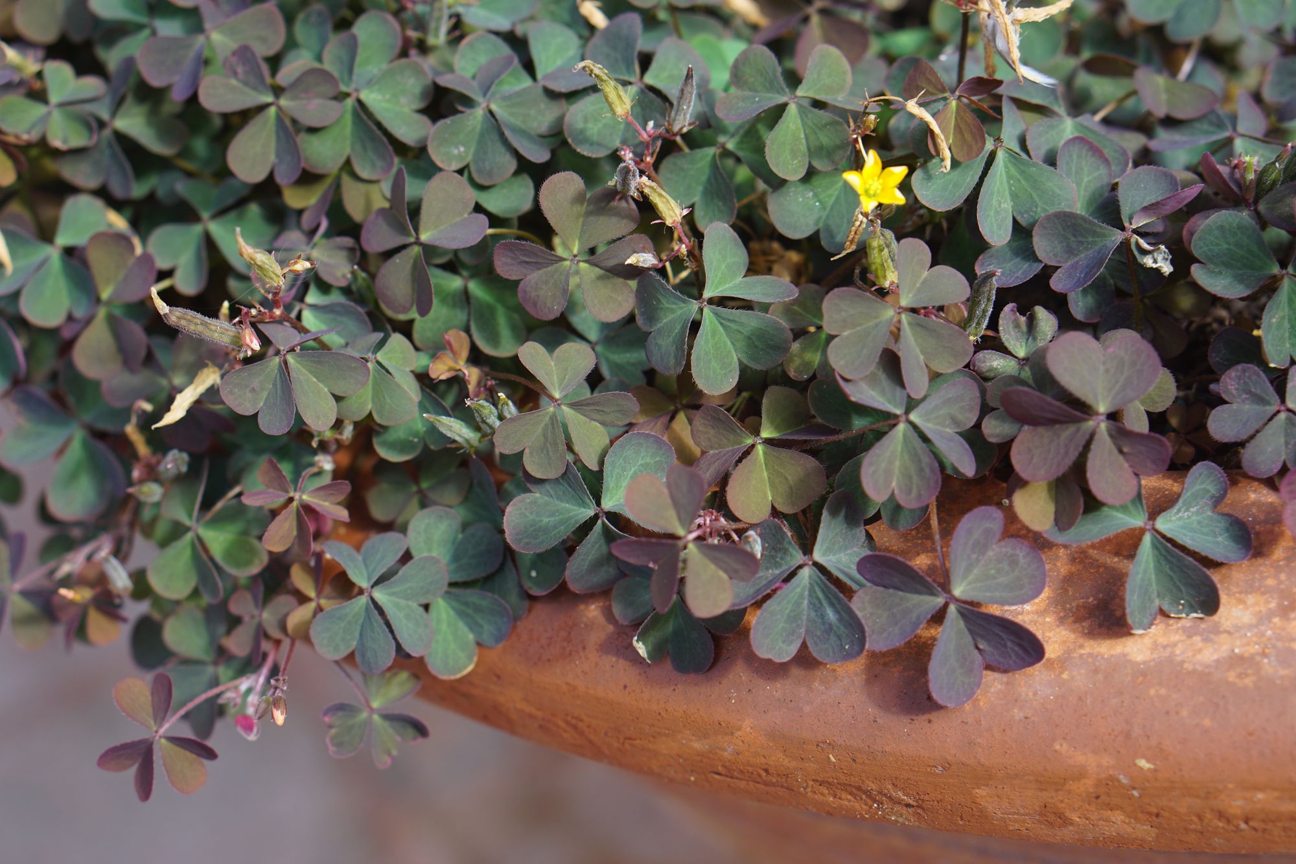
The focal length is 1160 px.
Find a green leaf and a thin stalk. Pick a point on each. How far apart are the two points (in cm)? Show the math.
Green leaf: pixel (807, 621), depth ≈ 12.2 cm
Thin stalk: pixel (215, 691), depth ≈ 14.2 cm
Offset in the image plane ≈ 7.1 cm
Depth offset = 14.2 − 12.2 = 2.0 cm
Total distance = √(offset in the image plane² + depth offset²) = √(7.1² + 2.0²) = 7.4 cm
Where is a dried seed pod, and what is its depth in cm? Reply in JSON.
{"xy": [203, 326], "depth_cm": 12.6}
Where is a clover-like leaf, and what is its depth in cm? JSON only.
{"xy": [1166, 560], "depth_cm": 12.0}
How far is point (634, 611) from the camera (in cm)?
13.1
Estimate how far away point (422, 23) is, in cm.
16.2
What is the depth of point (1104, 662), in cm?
11.9
